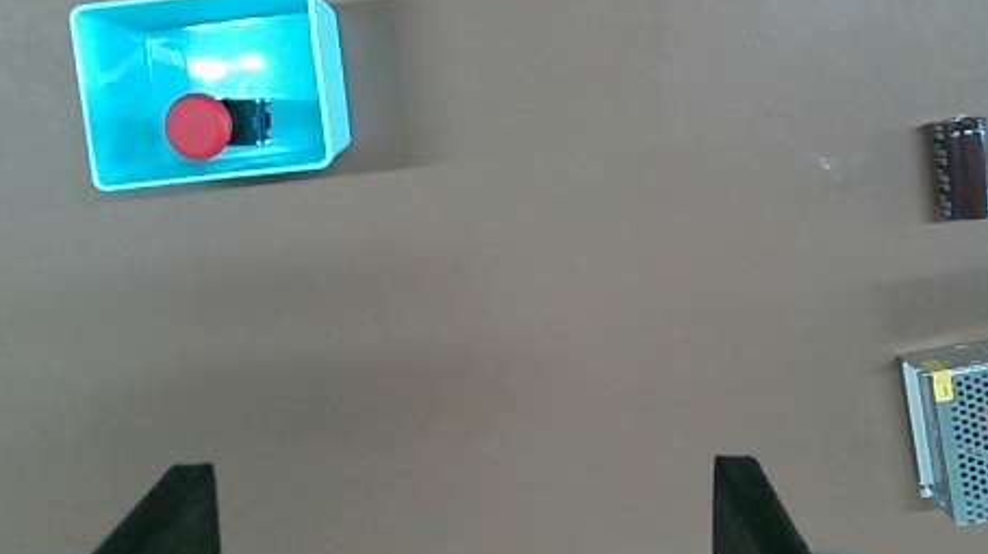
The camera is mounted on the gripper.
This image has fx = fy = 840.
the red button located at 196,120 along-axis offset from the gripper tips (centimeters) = 30.9
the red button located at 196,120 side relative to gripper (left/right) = left
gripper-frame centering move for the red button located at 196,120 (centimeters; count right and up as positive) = (-17.2, 5.8)
